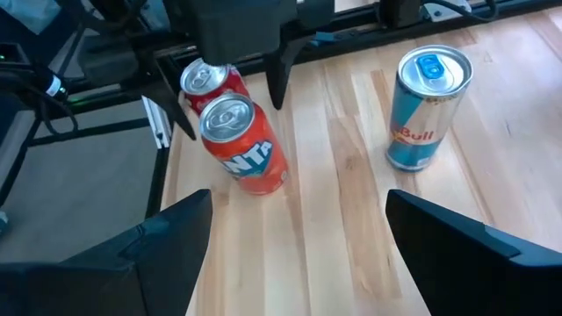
1. Determine the axial distance between the fingertips and the orange can near (241, 144).
14.4 cm.
2. Determine the axial distance between the fingertips and the blue can near (426, 110).
12.5 cm.
3. In the wrist view, how should the gripper be shifted to sit in line with the blue can near (426, 110)?
10.3 cm to the right; 1.1 cm up.
